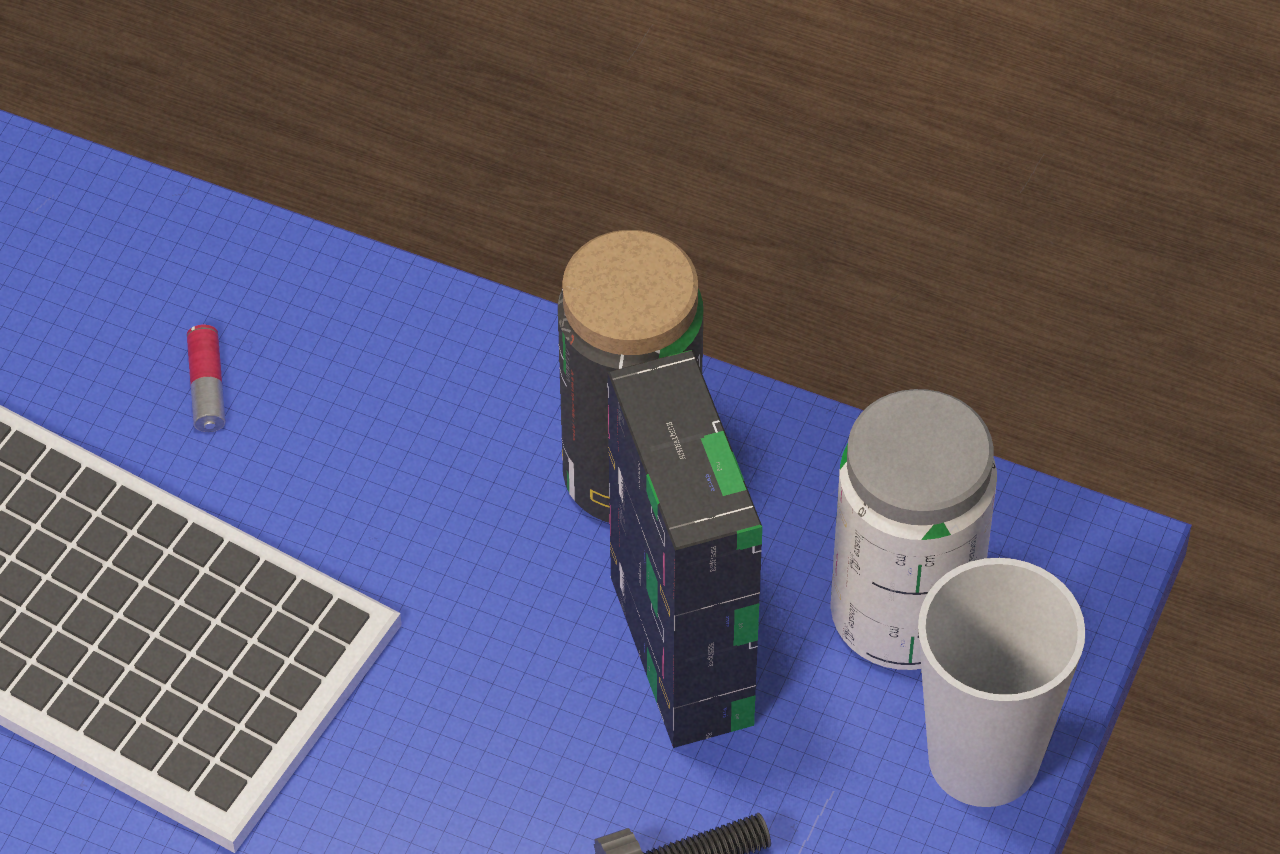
Q1. The jar @ (907, 517) is how far from the camera, in feet? Round it.
A1. about 6 feet

Q2. The cup @ (995, 652) is how far from the camera, in feet? Round it.
A2. about 6 feet

Q3. The box @ (683, 547) is how far from the camera, in feet? Round it.
A3. about 5 feet

Q4. The battery @ (205, 378) is how far from the camera, in feet? Round it.
A4. about 6 feet

Q5. The surface at (432, 143) is how far from the camera, in feet? Round it.
A5. about 9 feet

Q6. The surface at (243, 500) is how far from the camera, in feet? Round it.
A6. about 6 feet

Q7. What distance separates the surface at (580, 74) from the camera, in feet? Round it.
A7. about 9 feet

